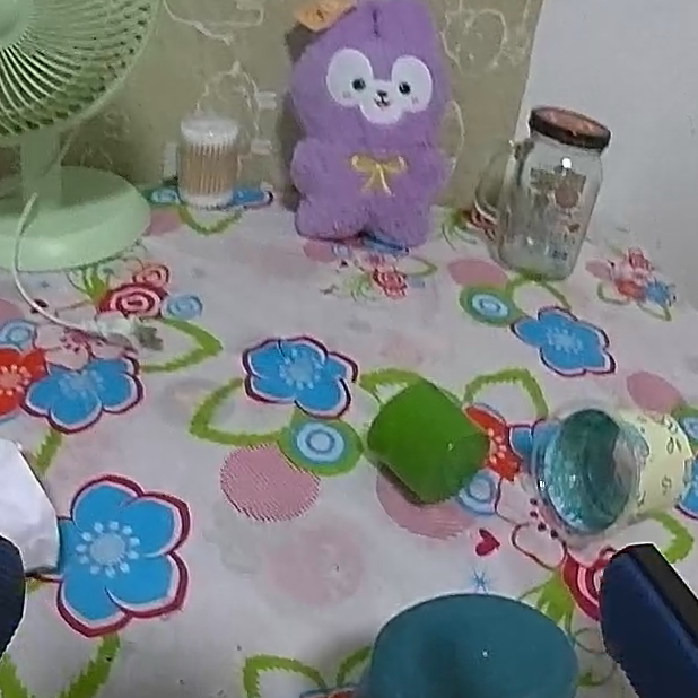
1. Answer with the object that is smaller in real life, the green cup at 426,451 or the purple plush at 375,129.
green cup
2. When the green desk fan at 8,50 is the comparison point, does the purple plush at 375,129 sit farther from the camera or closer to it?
farther
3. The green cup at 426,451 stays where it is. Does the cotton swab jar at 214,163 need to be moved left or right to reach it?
right
